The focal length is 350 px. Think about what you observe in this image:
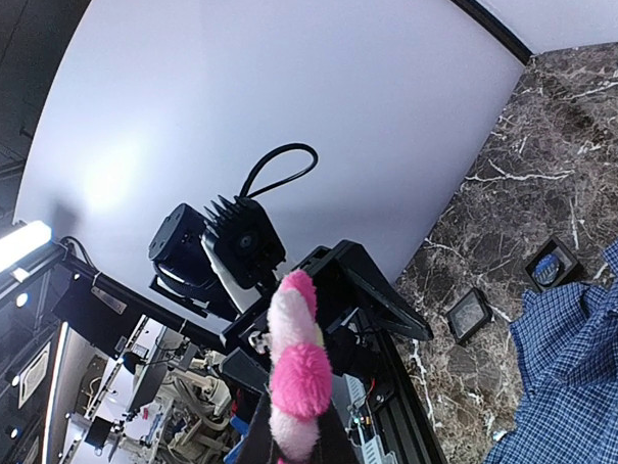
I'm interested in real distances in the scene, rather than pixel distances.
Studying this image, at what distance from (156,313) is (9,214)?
9.153 ft

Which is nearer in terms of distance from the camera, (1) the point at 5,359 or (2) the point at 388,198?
(2) the point at 388,198

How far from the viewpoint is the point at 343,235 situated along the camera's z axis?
29.99 inches

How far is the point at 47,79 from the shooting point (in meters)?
2.157

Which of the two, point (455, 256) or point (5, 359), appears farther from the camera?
point (5, 359)

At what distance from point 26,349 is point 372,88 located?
5081 millimetres

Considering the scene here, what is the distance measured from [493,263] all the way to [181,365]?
91.8 cm

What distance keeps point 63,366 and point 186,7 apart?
17.097ft

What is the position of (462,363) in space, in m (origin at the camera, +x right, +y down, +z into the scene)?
(0.228, 0.194, 0.460)

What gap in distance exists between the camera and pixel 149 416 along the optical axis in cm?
310.1

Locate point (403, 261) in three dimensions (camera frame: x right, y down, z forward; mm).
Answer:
(224, 68, 803)

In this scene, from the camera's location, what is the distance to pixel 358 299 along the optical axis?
249 mm

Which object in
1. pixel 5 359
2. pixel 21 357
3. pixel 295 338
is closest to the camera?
pixel 295 338

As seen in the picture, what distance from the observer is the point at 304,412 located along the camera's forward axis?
0.222ft

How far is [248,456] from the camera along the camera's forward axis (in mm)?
63

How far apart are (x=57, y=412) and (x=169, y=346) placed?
15.683ft

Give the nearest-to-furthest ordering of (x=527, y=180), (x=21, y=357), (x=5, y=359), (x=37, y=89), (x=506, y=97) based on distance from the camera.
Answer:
(x=527, y=180), (x=506, y=97), (x=37, y=89), (x=5, y=359), (x=21, y=357)

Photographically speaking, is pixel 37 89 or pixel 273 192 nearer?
pixel 273 192

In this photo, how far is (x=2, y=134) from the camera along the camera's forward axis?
1966 millimetres

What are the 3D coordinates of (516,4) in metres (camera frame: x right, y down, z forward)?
(0.427, -0.459, 0.522)

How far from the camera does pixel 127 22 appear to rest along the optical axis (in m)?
0.585

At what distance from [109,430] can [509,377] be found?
144.70 inches

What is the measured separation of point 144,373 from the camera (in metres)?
0.914
